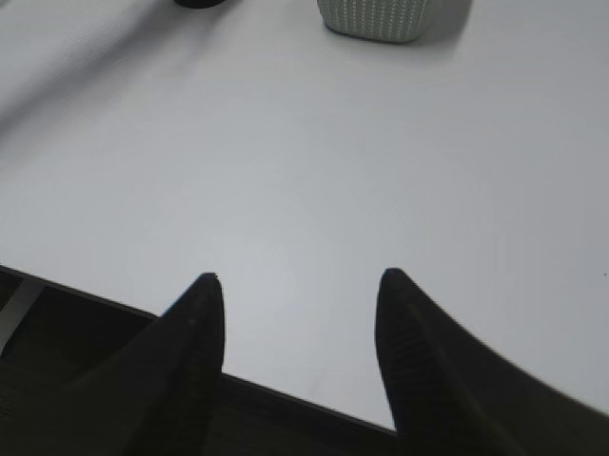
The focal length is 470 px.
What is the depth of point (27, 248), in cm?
39.0
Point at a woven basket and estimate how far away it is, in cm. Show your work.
Pixel: (394, 21)
Edge pixels: (324, 21), (430, 21)
Apparent span = 430 - 324 = 106 px
True span ≈ 11.5 cm
Depth = focal length * true span / apparent span = 470 * 11.5 / 106 = 51.0 cm
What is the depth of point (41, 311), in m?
1.112
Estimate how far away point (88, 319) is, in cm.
109.6
